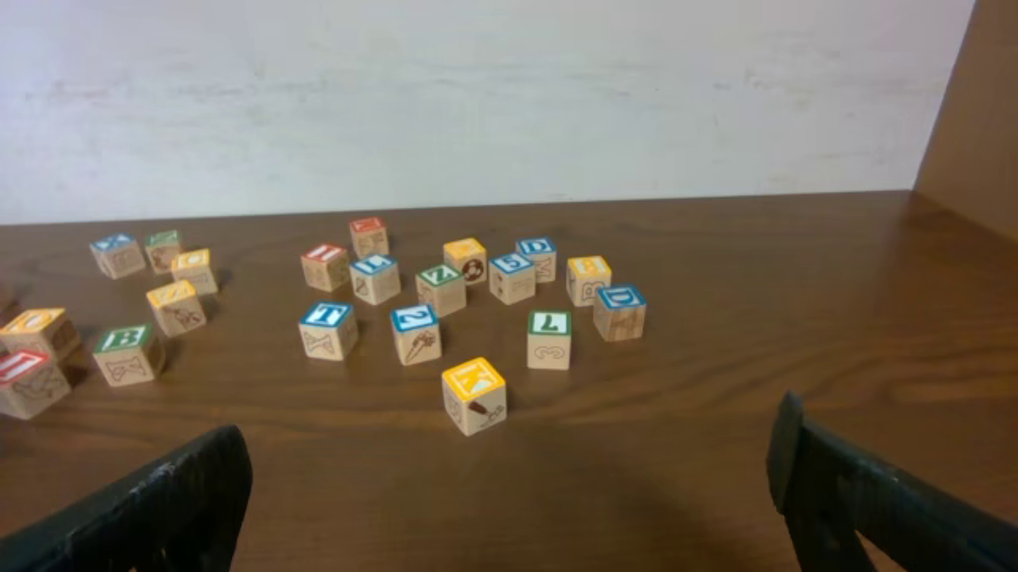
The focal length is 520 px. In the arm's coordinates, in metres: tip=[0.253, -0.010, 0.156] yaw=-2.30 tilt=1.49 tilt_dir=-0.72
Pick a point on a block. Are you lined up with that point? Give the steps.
Block: pixel (471, 382)
Spot straight below the gripper: below the image
Error right in the image ~ -0.026 m
Error up in the image ~ 0.174 m
Image right, in the arm's axes = (cos(yaw), sin(yaw)) = (cos(-2.30), sin(-2.30)) = (-0.666, -0.746)
Image up, in the arm's axes = (-sin(yaw), cos(yaw)) = (0.746, -0.666)
Move = error right * image right + error up * image up = -0.026 * (-0.666, -0.746) + 0.174 * (0.746, -0.666) = (0.147, -0.096) m
Target = tip + move = (0.253, -0.010) + (0.147, -0.096) = (0.400, -0.106) m
Length of the move = sqrt(0.147**2 + (-0.096)**2) = 0.176 m
Lined up (within 0.02 m)? 0.176 >= 0.02, so no
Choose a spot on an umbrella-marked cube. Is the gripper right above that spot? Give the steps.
Umbrella-marked cube: pixel (621, 307)
Spot straight below the gripper: below the image
Error right in the image ~ 0.078 m
Error up in the image ~ 0.256 m
Image right, in the arm's axes = (cos(yaw), sin(yaw)) = (cos(-2.30), sin(-2.30)) = (-0.666, -0.746)
Image up, in the arm's axes = (-sin(yaw), cos(yaw)) = (0.746, -0.666)
Move = error right * image right + error up * image up = 0.078 * (-0.666, -0.746) + 0.256 * (0.746, -0.666) = (0.139, -0.229) m
Target = tip + move = (0.253, -0.010) + (0.139, -0.229) = (0.392, -0.239) m
Length of the move = sqrt(0.139**2 + (-0.229)**2) = 0.268 m
Lined up (within 0.02 m)? 0.268 >= 0.02, so no
